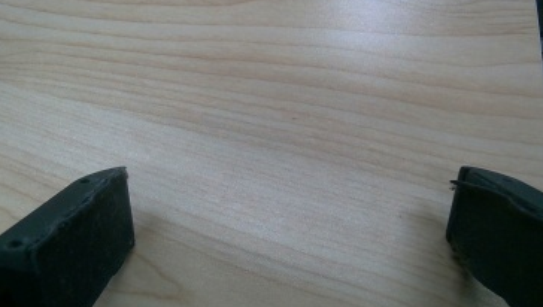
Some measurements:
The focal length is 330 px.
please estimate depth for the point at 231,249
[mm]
Approximately 105 mm.

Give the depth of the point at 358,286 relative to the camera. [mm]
Approximately 100 mm.

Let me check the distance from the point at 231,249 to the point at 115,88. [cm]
Approximately 8.5 cm.

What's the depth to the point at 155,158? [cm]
Approximately 12.1 cm.

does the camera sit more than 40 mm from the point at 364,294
Yes.

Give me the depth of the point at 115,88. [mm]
Approximately 136 mm.

